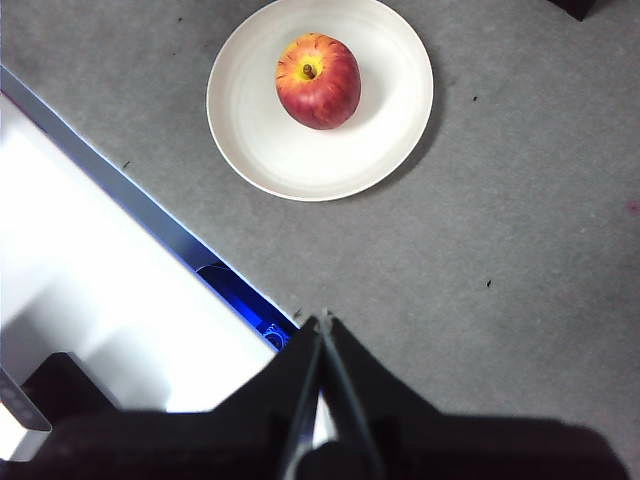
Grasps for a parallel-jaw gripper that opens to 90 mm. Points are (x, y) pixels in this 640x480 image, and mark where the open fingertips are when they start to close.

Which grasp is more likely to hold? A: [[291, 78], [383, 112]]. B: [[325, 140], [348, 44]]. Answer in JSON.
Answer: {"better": "B", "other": "finger_hits_object"}

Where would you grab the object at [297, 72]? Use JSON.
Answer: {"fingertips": [[269, 102], [371, 74]]}

